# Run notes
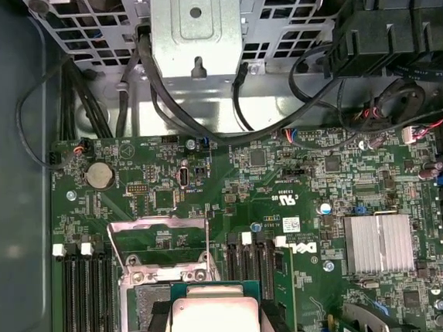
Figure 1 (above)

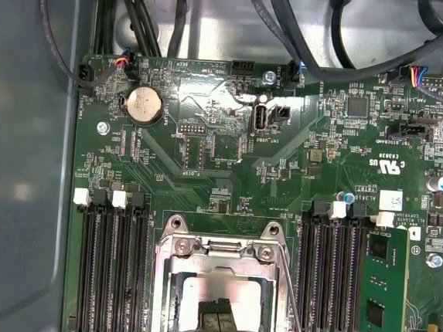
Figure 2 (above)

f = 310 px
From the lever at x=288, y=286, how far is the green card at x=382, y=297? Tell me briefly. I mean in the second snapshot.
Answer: I get 46 millimeters.
